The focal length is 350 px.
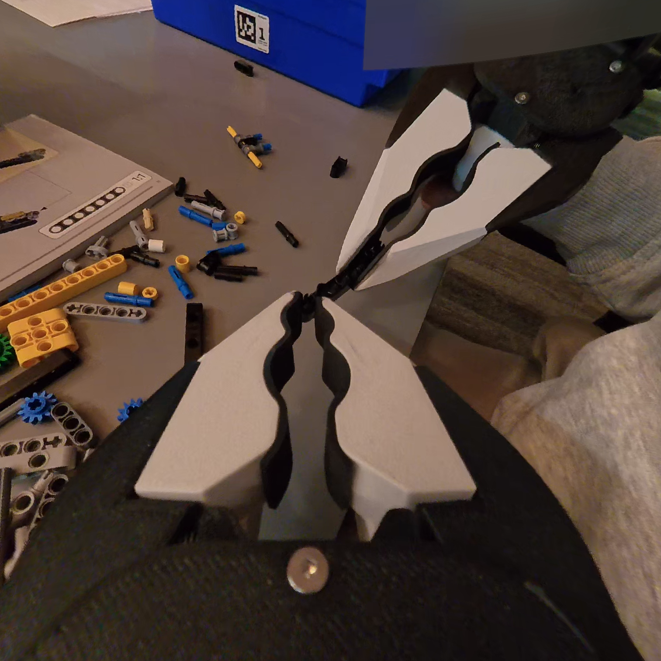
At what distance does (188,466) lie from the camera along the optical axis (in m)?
0.067

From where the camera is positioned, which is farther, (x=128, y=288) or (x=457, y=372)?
(x=457, y=372)

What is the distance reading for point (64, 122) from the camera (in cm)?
25.9

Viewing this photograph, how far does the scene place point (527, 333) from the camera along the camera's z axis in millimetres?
1241

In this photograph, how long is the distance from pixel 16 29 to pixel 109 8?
0.372 feet

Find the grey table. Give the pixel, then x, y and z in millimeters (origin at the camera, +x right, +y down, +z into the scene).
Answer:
(149, 92), at (-163, -211, 306)

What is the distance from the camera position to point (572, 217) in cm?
23.6

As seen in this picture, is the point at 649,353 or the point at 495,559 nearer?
the point at 495,559

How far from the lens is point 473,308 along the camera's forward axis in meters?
1.262

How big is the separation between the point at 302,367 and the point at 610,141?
176 mm

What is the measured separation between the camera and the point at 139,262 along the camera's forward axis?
0.200 meters

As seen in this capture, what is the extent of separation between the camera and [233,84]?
345 mm

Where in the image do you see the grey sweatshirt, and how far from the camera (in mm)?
(621, 455), 134 mm

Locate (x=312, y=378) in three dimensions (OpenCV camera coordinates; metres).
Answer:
(-0.010, 0.025, 0.185)

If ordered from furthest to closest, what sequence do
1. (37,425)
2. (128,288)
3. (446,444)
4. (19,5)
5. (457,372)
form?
(19,5) → (457,372) → (128,288) → (37,425) → (446,444)

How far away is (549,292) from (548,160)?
1425 millimetres

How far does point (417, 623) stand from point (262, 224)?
9.17 inches

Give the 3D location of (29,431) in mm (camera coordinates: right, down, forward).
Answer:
(-127, 43, 142)

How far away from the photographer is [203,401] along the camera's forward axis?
82 millimetres
